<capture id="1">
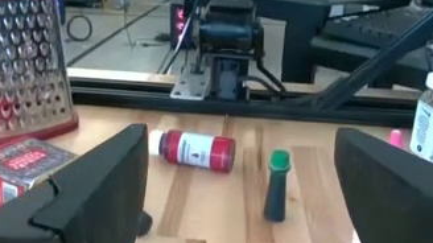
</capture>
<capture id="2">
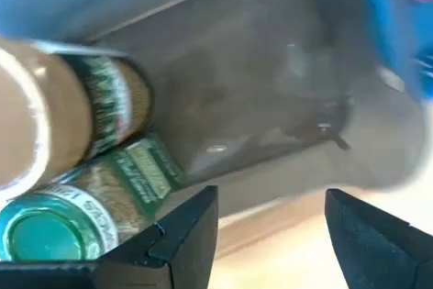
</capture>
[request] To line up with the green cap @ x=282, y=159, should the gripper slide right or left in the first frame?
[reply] right
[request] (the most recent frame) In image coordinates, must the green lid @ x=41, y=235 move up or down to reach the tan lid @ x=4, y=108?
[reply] up
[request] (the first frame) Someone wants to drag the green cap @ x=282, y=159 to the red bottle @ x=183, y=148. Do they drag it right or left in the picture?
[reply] left
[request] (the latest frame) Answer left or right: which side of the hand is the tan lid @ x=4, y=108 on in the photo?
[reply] left
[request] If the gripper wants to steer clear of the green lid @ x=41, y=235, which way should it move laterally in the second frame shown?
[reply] right
